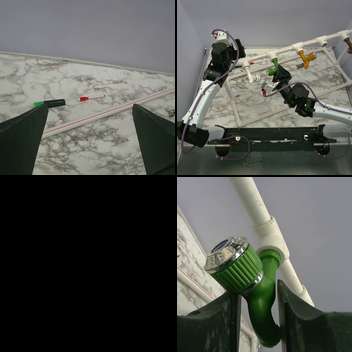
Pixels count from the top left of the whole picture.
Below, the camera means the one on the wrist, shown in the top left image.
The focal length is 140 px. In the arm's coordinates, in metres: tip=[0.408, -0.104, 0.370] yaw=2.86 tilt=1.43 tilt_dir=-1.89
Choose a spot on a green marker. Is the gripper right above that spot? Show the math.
Green marker: pixel (50, 103)
Going straight down, the gripper lands at: (65, 153)
Error right in the picture ~ -0.072 m
Error up in the picture ~ 0.156 m
Picture right, in the arm's axes = (cos(yaw), sin(yaw)) = (cos(2.86), sin(2.86)) = (-0.961, 0.278)
Picture up, in the arm's axes = (-sin(yaw), cos(yaw)) = (-0.278, -0.961)
Move = error right * picture right + error up * picture up = -0.072 * (-0.961, 0.278) + 0.156 * (-0.278, -0.961) = (0.026, -0.170) m
Goal = tip + move = (0.408, -0.104) + (0.026, -0.170) = (0.434, -0.274) m
Length of the move = sqrt(0.026**2 + (-0.170)**2) = 0.172 m
Lined up (within 0.02 m)? 0.172 >= 0.02, so no
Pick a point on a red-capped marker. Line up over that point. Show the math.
Red-capped marker: pixel (91, 97)
Going straight down, the gripper lands at: (65, 153)
Error right in the picture ~ 0.077 m
Error up in the picture ~ 0.202 m
Picture right, in the arm's axes = (cos(yaw), sin(yaw)) = (cos(2.86), sin(2.86)) = (-0.961, 0.278)
Picture up, in the arm's axes = (-sin(yaw), cos(yaw)) = (-0.278, -0.961)
Move = error right * picture right + error up * picture up = 0.077 * (-0.961, 0.278) + 0.202 * (-0.278, -0.961) = (-0.130, -0.173) m
Goal = tip + move = (0.408, -0.104) + (-0.130, -0.173) = (0.278, -0.277) m
Length of the move = sqrt((-0.130)**2 + (-0.173)**2) = 0.216 m
Lined up before the move (within 0.02 m)? 0.216 >= 0.02, so no
